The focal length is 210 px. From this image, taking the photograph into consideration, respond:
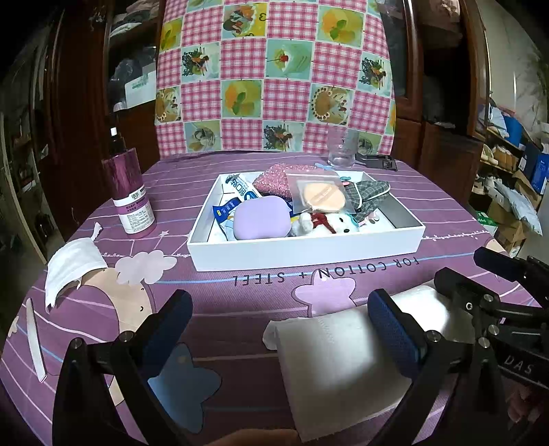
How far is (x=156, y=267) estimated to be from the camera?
22.0 centimetres

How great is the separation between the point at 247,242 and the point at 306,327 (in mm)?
111

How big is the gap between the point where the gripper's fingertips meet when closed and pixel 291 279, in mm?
79

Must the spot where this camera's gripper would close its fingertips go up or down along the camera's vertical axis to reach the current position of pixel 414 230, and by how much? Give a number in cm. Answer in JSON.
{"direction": "up", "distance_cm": 3.5}

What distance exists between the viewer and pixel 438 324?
0.10 meters

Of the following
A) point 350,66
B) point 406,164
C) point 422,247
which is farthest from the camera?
point 406,164

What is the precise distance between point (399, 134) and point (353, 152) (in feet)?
0.86

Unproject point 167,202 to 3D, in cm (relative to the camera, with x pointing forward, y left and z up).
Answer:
(36.4, 21.7, 5.4)

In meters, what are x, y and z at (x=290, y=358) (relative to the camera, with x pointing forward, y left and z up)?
(0.086, -0.005, -0.060)

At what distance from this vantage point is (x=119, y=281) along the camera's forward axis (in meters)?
0.20

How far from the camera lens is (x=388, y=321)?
0.271ft

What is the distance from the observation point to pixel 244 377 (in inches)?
4.89

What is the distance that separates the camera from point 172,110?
0.51m

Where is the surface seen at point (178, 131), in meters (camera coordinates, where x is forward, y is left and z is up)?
(0.556, 0.317, 0.312)

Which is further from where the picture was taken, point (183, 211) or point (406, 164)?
point (406, 164)

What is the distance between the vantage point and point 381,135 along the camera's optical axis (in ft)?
1.82

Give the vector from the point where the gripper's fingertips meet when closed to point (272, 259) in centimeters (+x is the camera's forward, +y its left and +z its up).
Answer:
(8.0, 0.6, 0.5)

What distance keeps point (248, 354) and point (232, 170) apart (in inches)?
17.34

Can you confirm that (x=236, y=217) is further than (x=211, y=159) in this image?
No

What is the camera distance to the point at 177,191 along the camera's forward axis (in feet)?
1.33

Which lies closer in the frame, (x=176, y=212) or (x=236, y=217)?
(x=236, y=217)

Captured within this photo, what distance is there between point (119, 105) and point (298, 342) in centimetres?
93.0

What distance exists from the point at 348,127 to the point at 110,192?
604 mm

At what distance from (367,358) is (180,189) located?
44.3 cm

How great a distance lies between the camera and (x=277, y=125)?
0.55m

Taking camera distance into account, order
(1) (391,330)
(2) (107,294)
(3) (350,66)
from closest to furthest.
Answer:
(1) (391,330) < (2) (107,294) < (3) (350,66)

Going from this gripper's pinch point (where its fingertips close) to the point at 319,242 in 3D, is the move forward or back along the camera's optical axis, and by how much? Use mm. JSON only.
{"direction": "forward", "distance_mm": 71}
